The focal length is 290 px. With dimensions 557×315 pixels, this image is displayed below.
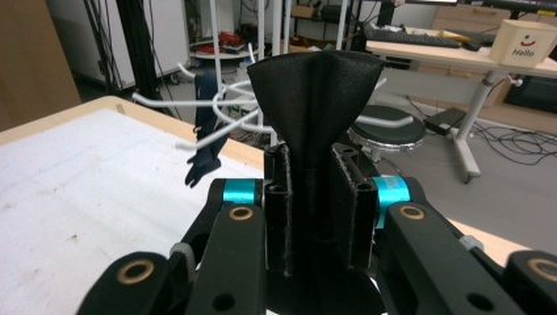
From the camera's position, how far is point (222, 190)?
8.5 centimetres

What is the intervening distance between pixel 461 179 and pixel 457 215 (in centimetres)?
32.4

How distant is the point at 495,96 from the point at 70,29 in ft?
9.93

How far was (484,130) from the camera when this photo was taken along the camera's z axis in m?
2.02

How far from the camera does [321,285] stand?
3.38 inches

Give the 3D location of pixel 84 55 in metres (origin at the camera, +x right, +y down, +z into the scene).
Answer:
(-1.372, -0.717, 2.007)

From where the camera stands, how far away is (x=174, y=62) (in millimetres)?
2494

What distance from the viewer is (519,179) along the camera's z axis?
156.9 cm

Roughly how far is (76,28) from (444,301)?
8.105ft

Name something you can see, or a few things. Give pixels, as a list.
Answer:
- rack hooks [217,100]
- hanging dark cloth [205,150]

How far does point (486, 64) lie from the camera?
3.770 feet

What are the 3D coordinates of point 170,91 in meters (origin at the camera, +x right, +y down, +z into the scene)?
(-0.867, -0.527, 2.283)

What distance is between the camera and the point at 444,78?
162.2 cm

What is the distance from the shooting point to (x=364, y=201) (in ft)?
0.24

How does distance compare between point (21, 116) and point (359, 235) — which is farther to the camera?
point (21, 116)

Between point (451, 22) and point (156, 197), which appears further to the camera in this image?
point (451, 22)

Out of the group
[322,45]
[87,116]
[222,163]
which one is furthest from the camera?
[322,45]

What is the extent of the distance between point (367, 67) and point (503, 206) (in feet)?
5.58
